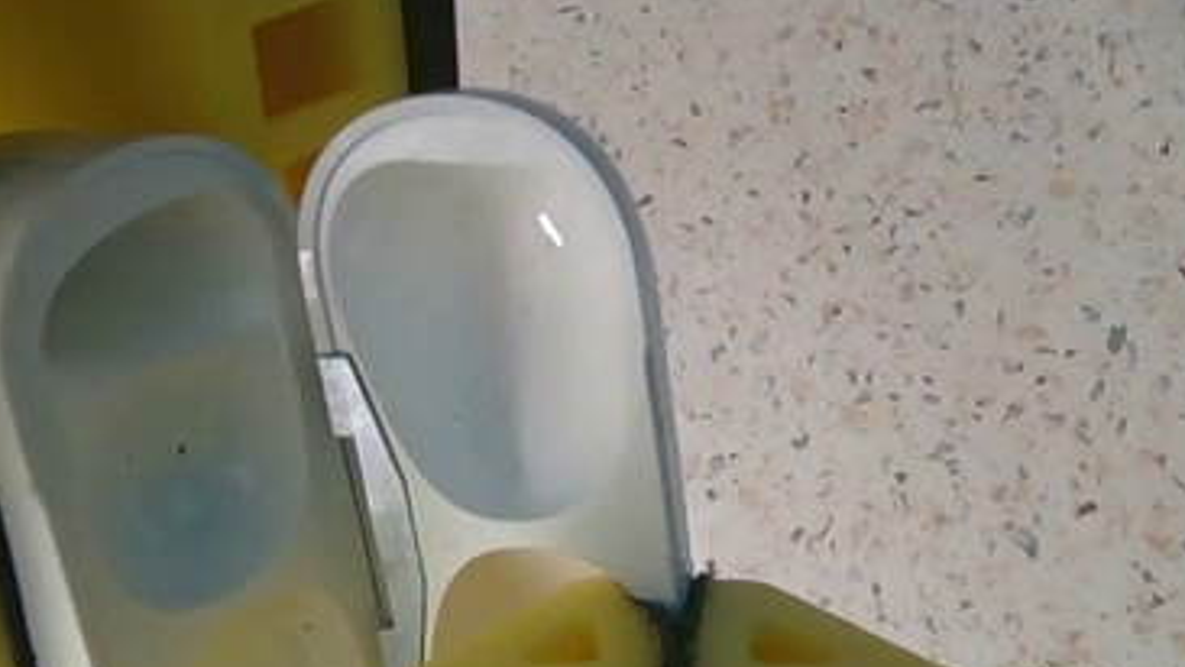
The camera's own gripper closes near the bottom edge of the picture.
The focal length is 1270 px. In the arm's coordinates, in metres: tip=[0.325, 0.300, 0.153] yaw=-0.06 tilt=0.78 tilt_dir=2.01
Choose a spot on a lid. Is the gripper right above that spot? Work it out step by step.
Lid: at (493, 315)
Spot straight below the gripper: (1036, 529)
Error right in the image ≈ -0.008 m
Error up in the image ≈ 0.024 m
Image right, in the arm's axes = (cos(yaw), sin(yaw)) = (cos(-0.06), sin(-0.06)) = (0.998, -0.060)
Image up, in the arm's axes = (-sin(yaw), cos(yaw)) = (0.060, 0.998)
Move = error right · image right + error up · image up = -0.008 · (0.998, -0.060) + 0.024 · (0.060, 0.998) = (-0.007, 0.024) m
New position = tip + move = (0.325, 0.300) + (-0.007, 0.024) = (0.318, 0.324) m
Distance to move = √((-0.007)² + 0.024²) = 0.025 m
Lined up (within 0.02 m)? 0.025 ≥ 0.02, so no
